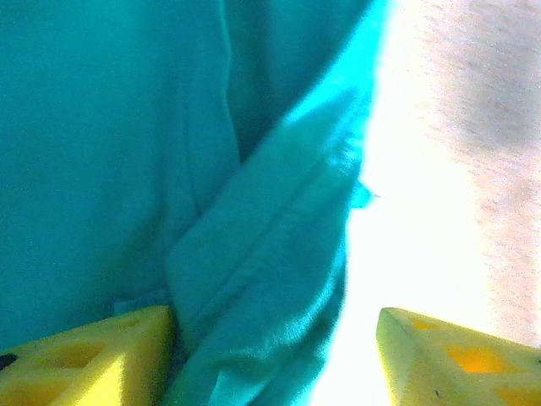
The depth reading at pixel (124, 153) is 0.112 metres.
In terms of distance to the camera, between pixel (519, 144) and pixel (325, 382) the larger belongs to pixel (519, 144).
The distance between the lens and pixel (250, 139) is 0.124 metres.
